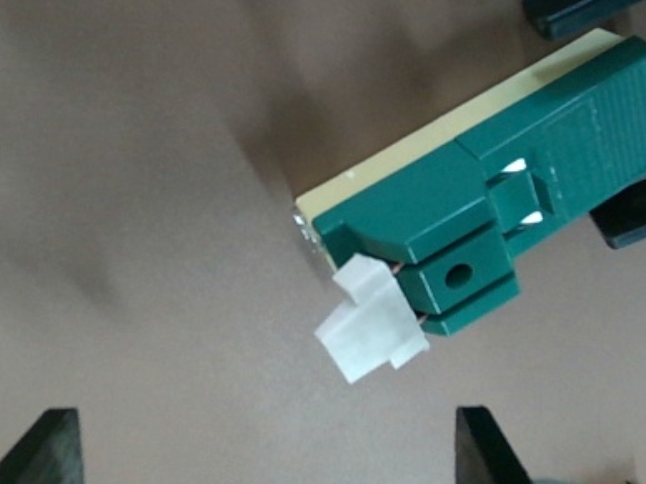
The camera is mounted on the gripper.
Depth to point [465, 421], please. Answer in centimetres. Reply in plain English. Along the camera's viewing axis, point [465, 421] is 14.1 cm out.
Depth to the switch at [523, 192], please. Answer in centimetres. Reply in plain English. Along the camera's viewing axis, the switch at [523, 192] is 20.0 cm out.
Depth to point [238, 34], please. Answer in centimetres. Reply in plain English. Along the camera's viewing axis, point [238, 34] is 17.8 cm out.
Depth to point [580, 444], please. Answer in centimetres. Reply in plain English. Along the camera's viewing axis, point [580, 444] is 33.6 cm out.
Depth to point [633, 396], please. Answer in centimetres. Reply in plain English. Along the camera's viewing axis, point [633, 396] is 33.0 cm out.
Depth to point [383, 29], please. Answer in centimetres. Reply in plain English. Along the camera's viewing axis, point [383, 29] is 19.0 cm out.
